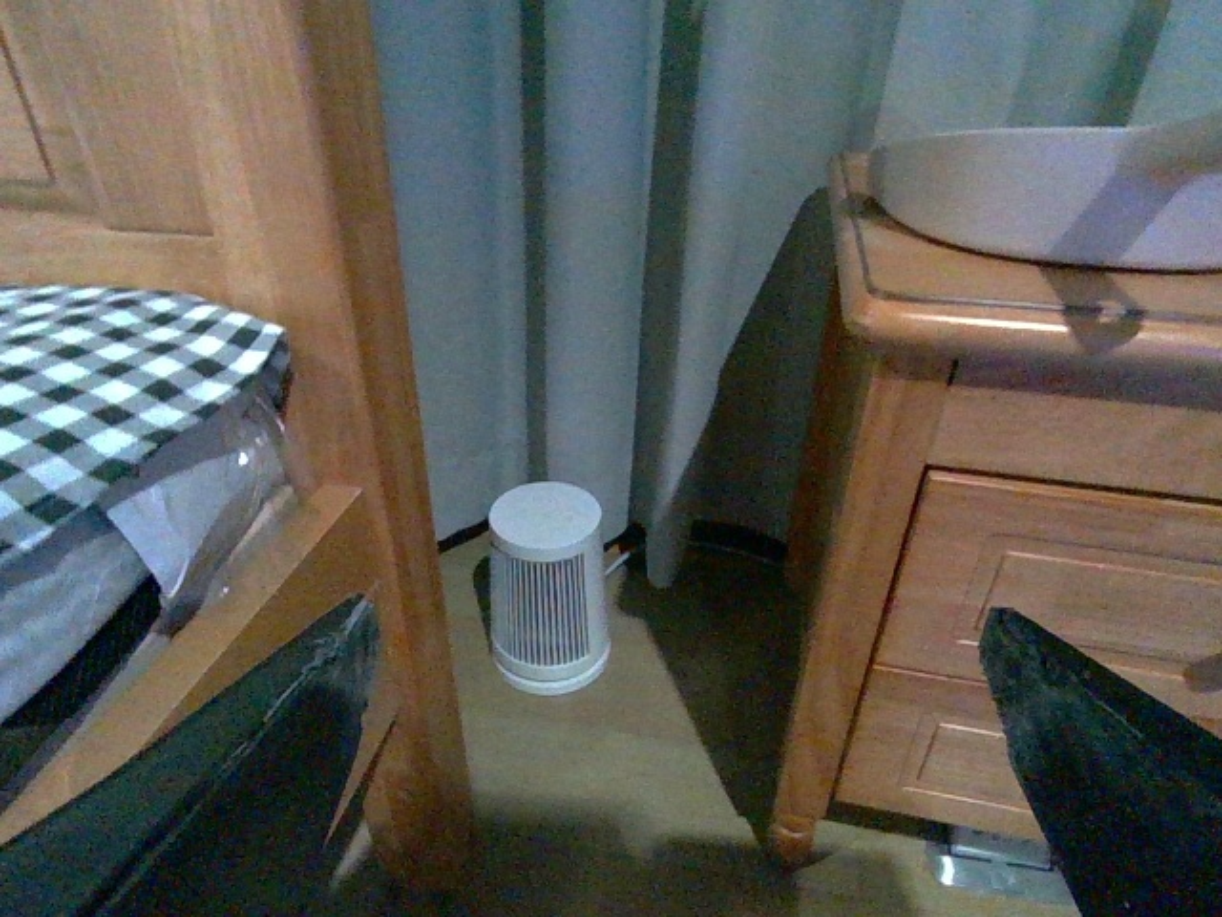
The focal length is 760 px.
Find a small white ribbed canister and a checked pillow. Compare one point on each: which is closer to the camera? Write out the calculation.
Small white ribbed canister: pixel (550, 583), depth ≈ 74.7 cm
Checked pillow: pixel (115, 383), depth ≈ 29.5 cm
Compare the depths: 29.5 < 74.7
Closer to the camera: checked pillow
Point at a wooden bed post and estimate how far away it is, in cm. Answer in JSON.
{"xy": [373, 440], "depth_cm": 38.6}
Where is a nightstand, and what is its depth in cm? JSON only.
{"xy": [955, 537], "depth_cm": 42.1}
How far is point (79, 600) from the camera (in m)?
0.260
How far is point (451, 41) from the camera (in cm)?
66.8
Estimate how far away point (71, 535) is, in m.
0.258
